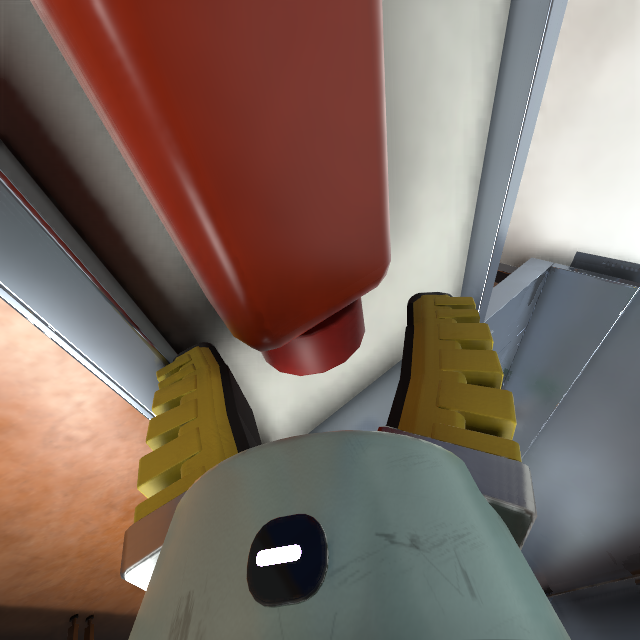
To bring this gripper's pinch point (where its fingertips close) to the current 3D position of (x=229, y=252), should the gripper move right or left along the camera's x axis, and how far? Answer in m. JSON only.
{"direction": "left", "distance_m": 0.022}

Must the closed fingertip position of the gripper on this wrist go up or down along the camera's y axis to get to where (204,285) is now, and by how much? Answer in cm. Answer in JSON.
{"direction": "up", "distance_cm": 2.6}

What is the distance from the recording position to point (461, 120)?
0.174 meters

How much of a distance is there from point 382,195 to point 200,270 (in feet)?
0.206

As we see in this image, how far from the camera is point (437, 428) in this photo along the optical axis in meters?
0.058

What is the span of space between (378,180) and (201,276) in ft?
0.203

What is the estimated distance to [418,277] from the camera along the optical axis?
226 millimetres

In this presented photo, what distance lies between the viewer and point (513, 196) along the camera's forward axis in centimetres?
21.4

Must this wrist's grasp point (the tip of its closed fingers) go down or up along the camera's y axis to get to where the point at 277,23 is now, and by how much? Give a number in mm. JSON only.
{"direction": "up", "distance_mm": 74}

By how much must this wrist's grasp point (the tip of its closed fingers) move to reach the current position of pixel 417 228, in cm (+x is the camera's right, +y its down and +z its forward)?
(7.5, -8.4, 7.9)

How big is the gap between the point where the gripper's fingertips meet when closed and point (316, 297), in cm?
3.7

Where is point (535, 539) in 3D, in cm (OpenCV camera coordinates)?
(87.0, 88.6, 105.1)

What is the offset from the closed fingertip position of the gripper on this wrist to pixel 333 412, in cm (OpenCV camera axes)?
(1.4, 7.2, 12.7)

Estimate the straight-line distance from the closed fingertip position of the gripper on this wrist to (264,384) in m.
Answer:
0.076

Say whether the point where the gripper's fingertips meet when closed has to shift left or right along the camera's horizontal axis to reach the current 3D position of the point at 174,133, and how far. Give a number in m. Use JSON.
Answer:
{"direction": "left", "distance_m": 0.027}

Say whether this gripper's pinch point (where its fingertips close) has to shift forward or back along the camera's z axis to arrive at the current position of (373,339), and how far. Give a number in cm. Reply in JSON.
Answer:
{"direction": "forward", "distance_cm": 11.2}

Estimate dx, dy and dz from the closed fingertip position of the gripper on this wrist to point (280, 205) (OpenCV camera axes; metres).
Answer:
(-0.009, -0.045, -0.050)

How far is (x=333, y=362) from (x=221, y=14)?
4.07 inches

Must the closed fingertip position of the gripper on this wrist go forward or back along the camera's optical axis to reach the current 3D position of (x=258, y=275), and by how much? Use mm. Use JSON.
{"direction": "back", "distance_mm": 44}

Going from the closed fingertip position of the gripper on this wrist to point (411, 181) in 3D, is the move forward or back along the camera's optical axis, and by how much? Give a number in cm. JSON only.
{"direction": "forward", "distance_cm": 5.5}
